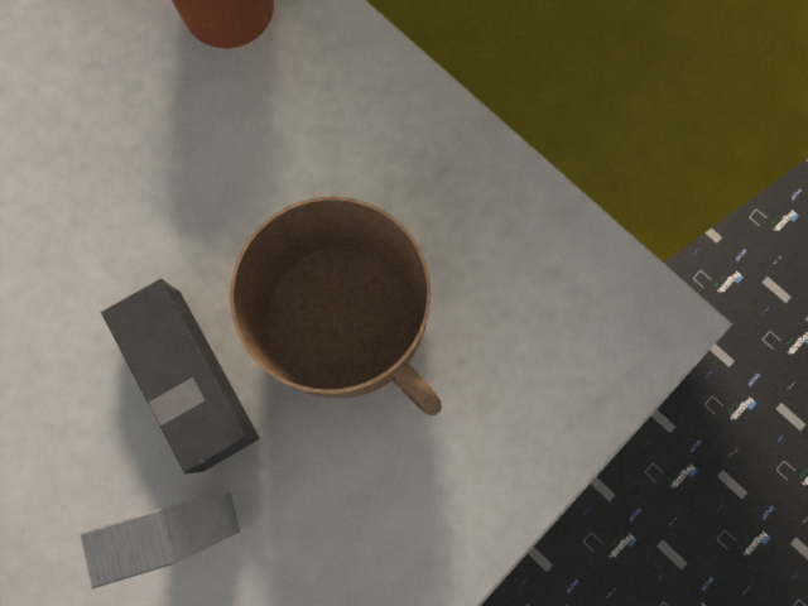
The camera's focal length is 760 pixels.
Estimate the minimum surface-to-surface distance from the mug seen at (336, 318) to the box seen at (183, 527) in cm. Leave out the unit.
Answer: 7
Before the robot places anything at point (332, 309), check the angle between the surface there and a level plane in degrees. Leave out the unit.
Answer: 0
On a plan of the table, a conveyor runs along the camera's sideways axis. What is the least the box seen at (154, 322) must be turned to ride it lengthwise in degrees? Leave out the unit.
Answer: 60
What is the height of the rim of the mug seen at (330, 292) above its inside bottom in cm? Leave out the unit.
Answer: 8
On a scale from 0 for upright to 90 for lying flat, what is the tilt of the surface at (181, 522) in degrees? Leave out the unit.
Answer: 0
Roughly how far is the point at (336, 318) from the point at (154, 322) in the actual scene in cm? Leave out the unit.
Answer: 10
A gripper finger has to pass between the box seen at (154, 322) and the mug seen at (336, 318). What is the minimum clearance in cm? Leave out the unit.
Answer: 3
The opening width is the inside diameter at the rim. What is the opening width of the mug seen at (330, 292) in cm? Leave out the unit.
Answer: 10
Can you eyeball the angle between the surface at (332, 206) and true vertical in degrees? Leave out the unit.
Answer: 1
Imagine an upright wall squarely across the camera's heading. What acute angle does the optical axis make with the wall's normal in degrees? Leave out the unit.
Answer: 79
